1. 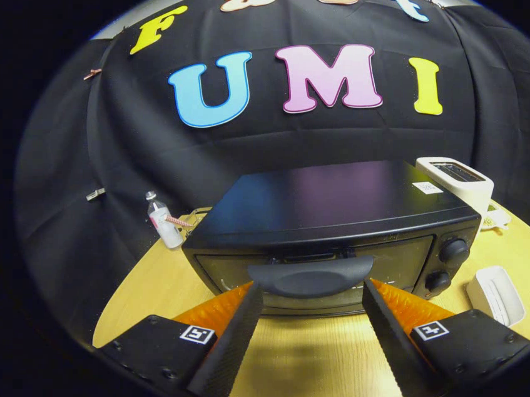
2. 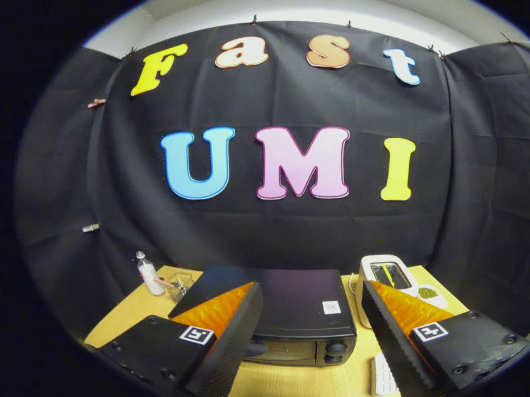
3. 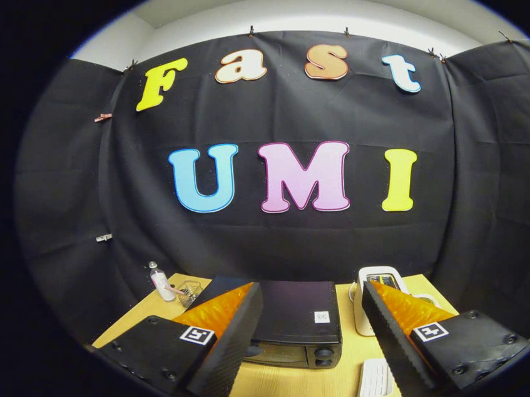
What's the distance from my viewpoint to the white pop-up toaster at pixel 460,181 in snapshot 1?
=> approx. 25.9 centimetres
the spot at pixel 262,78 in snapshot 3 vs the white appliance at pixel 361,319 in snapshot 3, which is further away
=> the spot at pixel 262,78 in snapshot 3
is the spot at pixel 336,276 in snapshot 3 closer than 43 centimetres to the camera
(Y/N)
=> N
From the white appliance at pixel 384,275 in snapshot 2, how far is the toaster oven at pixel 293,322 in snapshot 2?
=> approx. 29.2 centimetres
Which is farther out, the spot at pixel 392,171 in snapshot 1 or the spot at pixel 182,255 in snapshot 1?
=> the spot at pixel 182,255 in snapshot 1
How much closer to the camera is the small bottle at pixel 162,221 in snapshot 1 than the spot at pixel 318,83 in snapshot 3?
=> 20.0 centimetres
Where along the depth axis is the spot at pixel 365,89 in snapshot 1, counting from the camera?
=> approx. 57.7 centimetres
